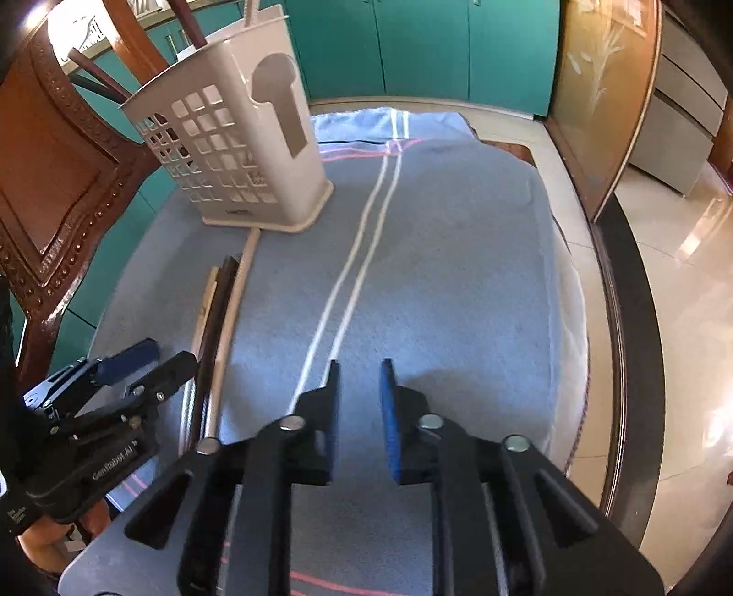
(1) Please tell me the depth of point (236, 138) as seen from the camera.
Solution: Close to 137 mm.
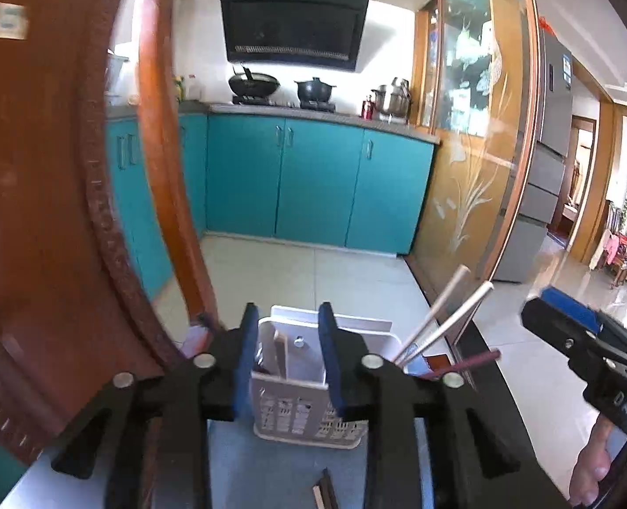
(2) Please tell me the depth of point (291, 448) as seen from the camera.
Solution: Close to 269 mm.
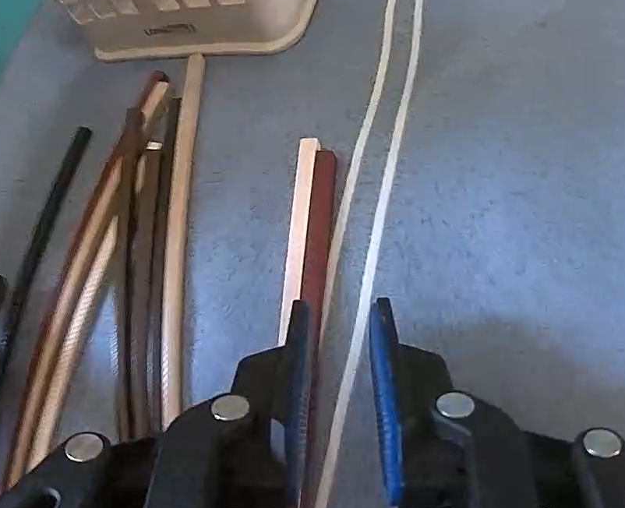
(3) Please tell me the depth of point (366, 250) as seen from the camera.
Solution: Close to 157 mm.
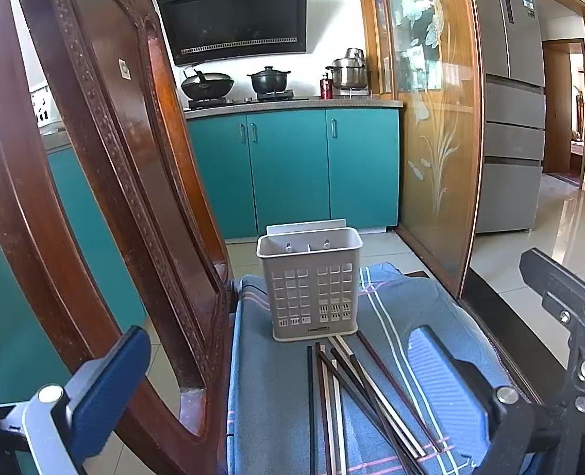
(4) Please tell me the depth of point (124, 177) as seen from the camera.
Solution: Close to 228 mm.
